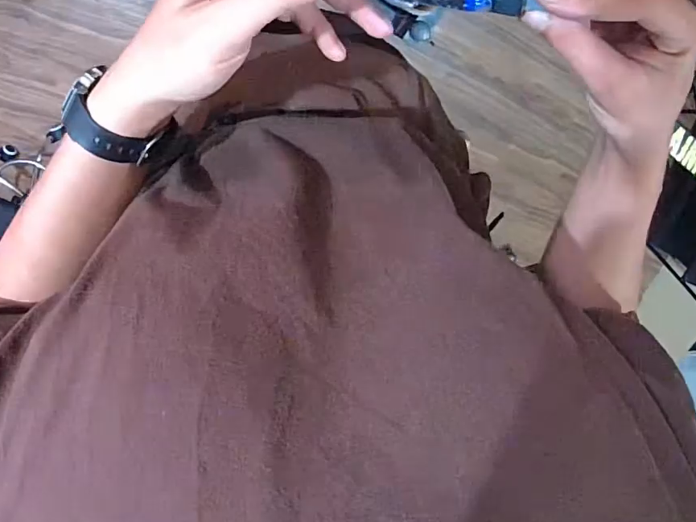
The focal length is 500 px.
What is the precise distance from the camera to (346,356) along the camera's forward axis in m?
0.192

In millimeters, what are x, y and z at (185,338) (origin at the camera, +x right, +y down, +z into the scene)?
(-60, 30, 180)

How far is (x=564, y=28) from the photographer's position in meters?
0.194

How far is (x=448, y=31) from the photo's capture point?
129.4cm

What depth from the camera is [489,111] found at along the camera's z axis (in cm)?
144.1

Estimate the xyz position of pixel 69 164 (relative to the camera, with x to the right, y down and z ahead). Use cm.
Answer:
(-16.1, -5.3, 25.2)

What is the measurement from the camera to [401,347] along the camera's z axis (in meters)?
0.196

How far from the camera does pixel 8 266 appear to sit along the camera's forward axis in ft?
0.892

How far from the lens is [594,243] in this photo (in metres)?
0.326

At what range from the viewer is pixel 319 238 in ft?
0.784

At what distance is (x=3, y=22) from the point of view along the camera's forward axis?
1045 millimetres
